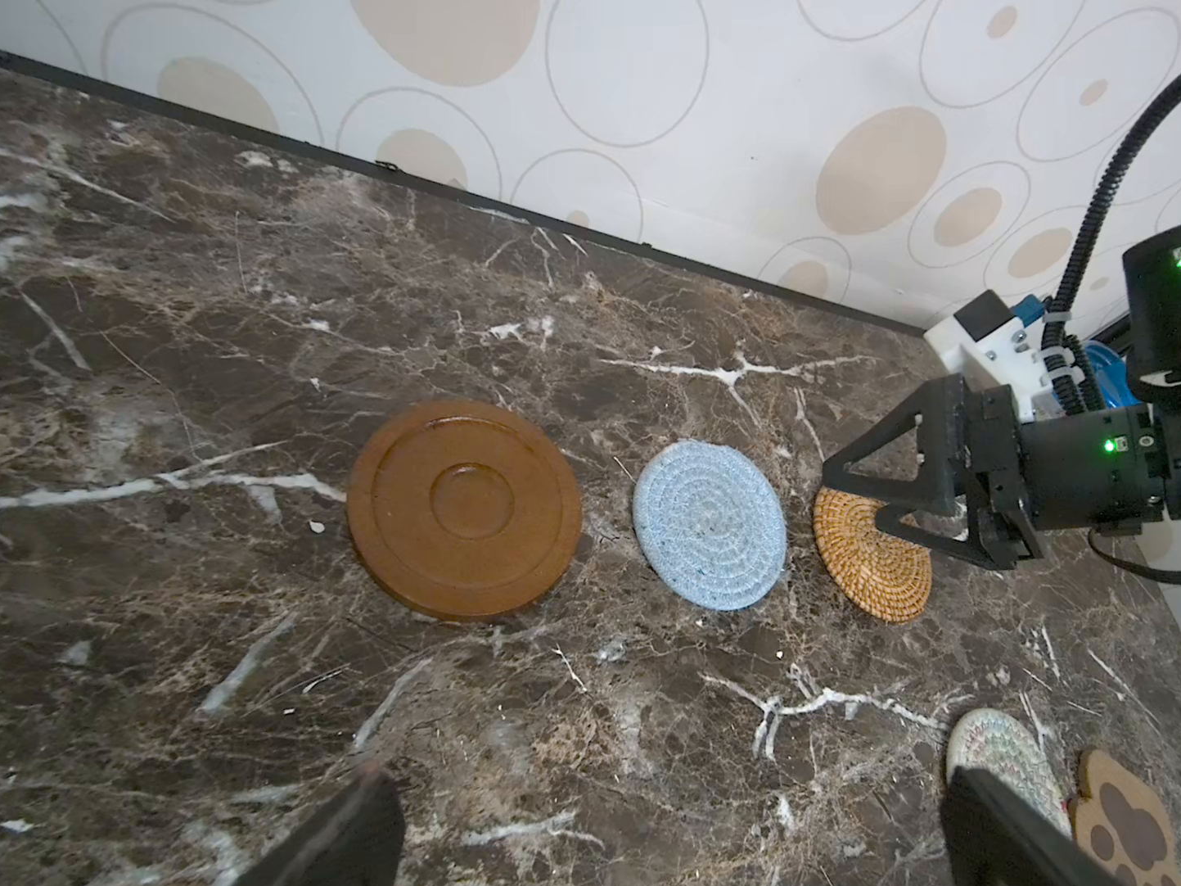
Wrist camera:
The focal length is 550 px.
In the real scene, the brown disc near x=878, y=567 and the blue-grey crochet coaster near x=709, y=513 are separated by 13.7 centimetres, point to point.
Taking depth into account, the brown paw-shaped coaster near x=1124, y=834 and the brown wooden saucer-shaped coaster near x=463, y=496 are 48.9 centimetres apart.
To fit around the brown wooden saucer-shaped coaster near x=463, y=496, the fingers should spread 10.7 centimetres.
